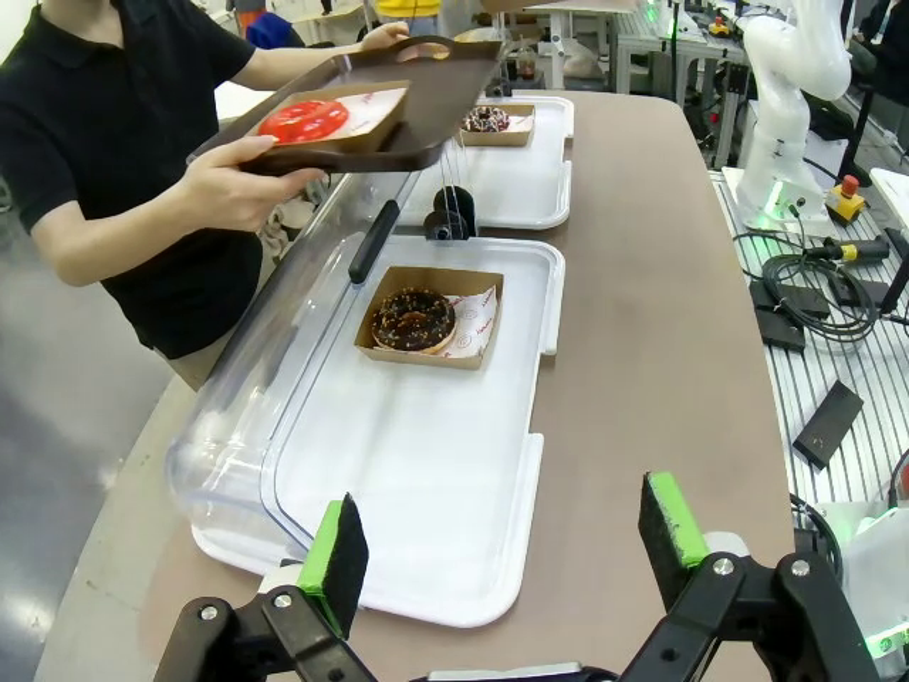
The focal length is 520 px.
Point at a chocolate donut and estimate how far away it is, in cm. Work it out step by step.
Position in the image: (415, 320)
Edges: (373, 315), (454, 323)
Span in the image = sqrt((454 - 373)^2 + (323 - 315)^2) = 81 px
True span: about 9.2 cm
Depth = focal length * true span / span in the image = 520 * 9.2 / 81 = 59.1 cm
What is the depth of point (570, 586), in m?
0.385
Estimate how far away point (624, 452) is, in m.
0.461
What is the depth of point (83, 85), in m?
0.440
